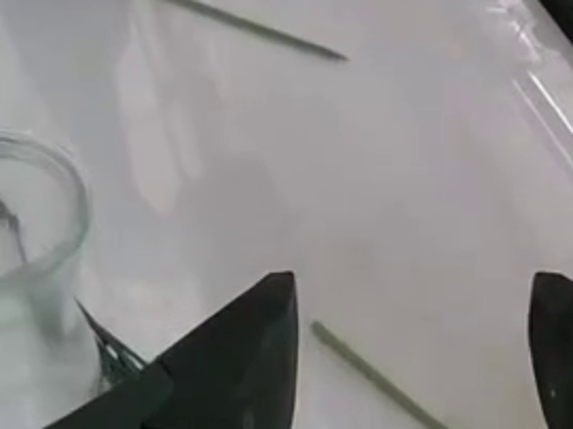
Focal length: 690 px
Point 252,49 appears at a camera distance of 44.5 centimetres.
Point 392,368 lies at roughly 32.2 centimetres from the camera.
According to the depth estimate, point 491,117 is 45.5 centimetres from the camera.
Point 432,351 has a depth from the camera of 33.2 centimetres.
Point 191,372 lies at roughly 7.2 centimetres from the camera.
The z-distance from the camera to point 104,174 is 35.8 centimetres.
